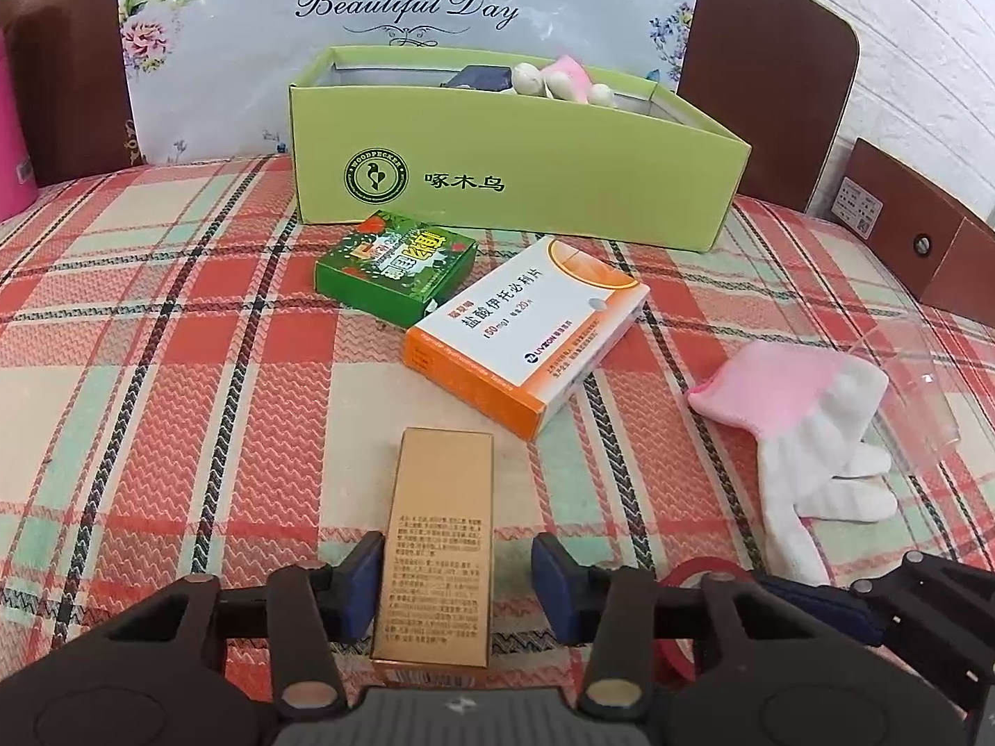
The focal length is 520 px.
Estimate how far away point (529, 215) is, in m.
0.296
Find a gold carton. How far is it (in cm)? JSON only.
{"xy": [445, 503], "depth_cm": 14.8}
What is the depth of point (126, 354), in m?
0.208
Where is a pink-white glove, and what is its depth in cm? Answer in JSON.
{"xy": [809, 421], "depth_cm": 18.5}
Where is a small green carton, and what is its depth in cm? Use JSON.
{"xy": [397, 260], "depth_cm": 24.0}
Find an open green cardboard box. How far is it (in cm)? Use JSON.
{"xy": [517, 177], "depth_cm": 27.4}
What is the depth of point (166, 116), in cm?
33.8
